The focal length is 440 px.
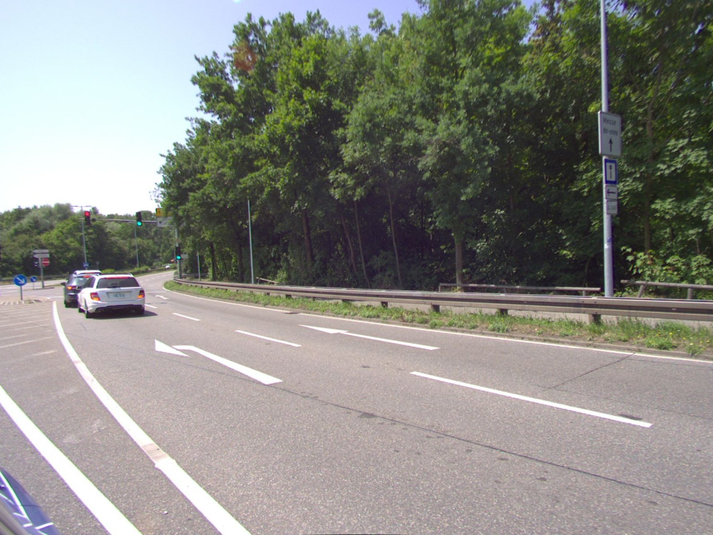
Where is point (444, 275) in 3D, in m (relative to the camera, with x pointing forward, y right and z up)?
(20.43, 4.05, -0.34)

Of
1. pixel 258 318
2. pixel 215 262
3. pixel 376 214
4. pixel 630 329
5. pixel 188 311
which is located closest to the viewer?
pixel 630 329

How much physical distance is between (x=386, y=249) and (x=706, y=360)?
51.1 feet

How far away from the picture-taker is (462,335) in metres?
9.63

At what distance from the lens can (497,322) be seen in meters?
9.67

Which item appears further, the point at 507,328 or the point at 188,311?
the point at 188,311

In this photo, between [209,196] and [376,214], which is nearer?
[376,214]

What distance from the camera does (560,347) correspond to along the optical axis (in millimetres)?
7906

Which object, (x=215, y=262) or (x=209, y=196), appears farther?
(x=215, y=262)

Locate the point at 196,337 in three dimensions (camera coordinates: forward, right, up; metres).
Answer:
(10.17, -3.64, -1.54)

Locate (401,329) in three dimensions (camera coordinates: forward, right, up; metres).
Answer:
(10.65, 1.08, -1.45)

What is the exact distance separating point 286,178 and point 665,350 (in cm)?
1362

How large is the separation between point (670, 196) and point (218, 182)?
69.2 feet

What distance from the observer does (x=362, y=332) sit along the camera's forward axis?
10319mm

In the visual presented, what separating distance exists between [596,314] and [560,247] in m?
7.47

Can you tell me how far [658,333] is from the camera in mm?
7601

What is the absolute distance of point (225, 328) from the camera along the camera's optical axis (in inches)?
463

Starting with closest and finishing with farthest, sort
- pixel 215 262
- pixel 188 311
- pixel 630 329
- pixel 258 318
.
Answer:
pixel 630 329, pixel 258 318, pixel 188 311, pixel 215 262

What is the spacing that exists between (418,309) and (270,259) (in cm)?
1754

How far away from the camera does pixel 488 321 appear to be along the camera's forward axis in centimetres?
987

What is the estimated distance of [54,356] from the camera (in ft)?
26.8

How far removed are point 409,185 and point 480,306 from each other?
34.3 ft

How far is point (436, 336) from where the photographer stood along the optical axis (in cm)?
964
